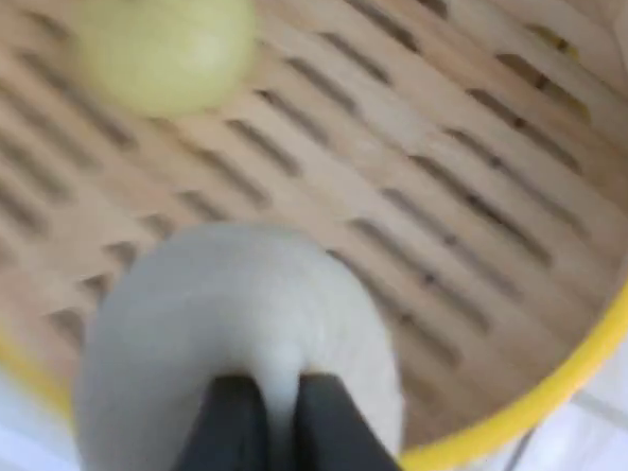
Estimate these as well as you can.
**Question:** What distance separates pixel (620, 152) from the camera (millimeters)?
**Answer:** Pixel (620, 152) sits about 290 mm away.

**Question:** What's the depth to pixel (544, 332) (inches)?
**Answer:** It's 11.1 in away.

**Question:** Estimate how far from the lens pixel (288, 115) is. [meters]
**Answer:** Somewhere near 0.312 m.

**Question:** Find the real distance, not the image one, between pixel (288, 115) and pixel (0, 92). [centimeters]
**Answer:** Around 9.3 cm, point to point.

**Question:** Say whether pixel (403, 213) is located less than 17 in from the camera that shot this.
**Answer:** Yep.

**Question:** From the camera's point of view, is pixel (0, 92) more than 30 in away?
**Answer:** Nope.

